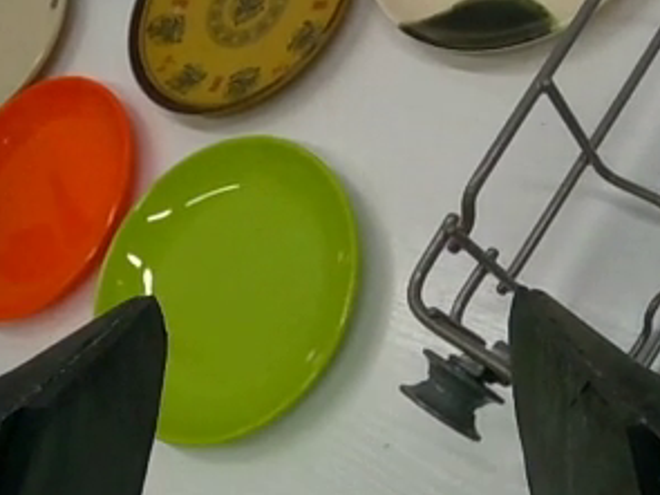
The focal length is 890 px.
depth reading for point x=332, y=113: 43.7 cm.
nearest to cam (point x=106, y=384|point x=486, y=7): Point x=106, y=384.
point x=283, y=395 z-depth: 38.5 cm.
point x=173, y=321 vs point x=417, y=325 farther: Point x=173, y=321.
depth to point x=215, y=142: 44.7 cm.
point x=332, y=113–point x=486, y=7 distance: 9.1 cm.
